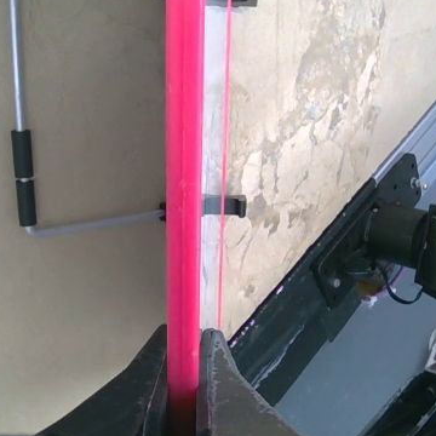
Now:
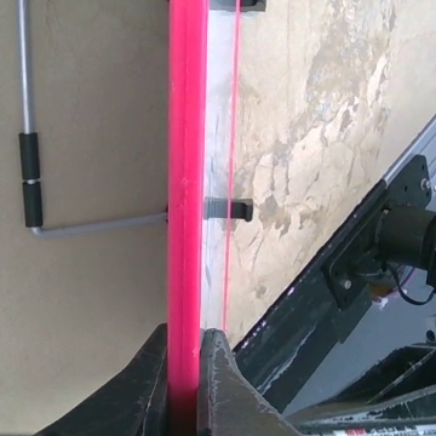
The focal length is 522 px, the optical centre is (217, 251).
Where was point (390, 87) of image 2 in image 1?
[380, 85]
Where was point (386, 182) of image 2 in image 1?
[376, 180]
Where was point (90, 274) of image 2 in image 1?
[75, 273]
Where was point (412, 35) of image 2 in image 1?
[402, 33]
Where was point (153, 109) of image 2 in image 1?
[139, 106]
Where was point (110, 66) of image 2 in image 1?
[96, 62]
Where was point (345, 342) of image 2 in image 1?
[334, 340]
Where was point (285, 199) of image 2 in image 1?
[273, 197]
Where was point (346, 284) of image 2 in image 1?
[336, 282]
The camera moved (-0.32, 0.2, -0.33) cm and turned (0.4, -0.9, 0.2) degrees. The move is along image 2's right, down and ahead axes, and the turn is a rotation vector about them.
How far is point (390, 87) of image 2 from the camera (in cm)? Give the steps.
In image 1: (380, 85)
Lens distortion: small
With the camera's turn undone = (380, 85) rotated by (-0.4, 0.9, -0.2) degrees = (388, 88)
Disparity in x = 388 - 390 = -2 px, too small to triangulate
Depth ~ 53.9 cm
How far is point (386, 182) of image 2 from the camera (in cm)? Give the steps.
In image 1: (376, 180)
Lens distortion: small
With the camera's turn undone = (376, 180) rotated by (-0.4, 0.9, -0.2) degrees = (385, 183)
Disparity in x = 385 - 386 = -1 px, too small to triangulate
Depth ~ 57.1 cm
